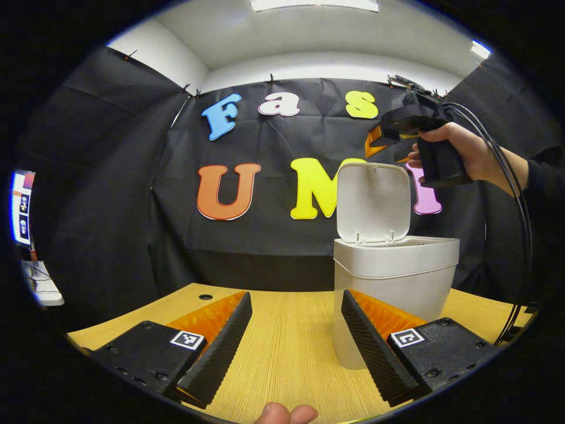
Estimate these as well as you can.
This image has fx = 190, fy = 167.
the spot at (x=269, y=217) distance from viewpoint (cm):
80
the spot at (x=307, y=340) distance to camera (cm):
36
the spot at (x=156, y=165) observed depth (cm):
83
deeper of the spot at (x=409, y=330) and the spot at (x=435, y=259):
spot at (x=435, y=259)
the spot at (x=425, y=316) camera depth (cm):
19
